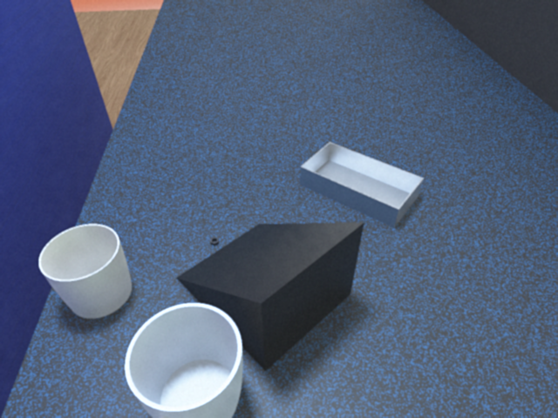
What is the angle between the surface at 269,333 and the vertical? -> 0 deg
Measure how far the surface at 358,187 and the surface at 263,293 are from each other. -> 0.303 m
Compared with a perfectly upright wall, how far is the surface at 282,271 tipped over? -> 54 deg
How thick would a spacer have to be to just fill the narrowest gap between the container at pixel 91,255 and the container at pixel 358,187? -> 0.258 m
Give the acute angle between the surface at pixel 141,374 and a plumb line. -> 4 deg
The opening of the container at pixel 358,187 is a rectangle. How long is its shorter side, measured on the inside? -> 0.074 m
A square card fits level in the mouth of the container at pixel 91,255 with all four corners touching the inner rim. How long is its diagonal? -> 0.072 m
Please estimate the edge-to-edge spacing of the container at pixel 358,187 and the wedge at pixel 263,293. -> 0.098 m
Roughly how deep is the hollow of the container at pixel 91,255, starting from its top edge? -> 0.067 m
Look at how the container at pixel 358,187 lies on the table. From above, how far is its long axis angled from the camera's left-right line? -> 37 deg
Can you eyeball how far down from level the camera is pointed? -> 43 deg
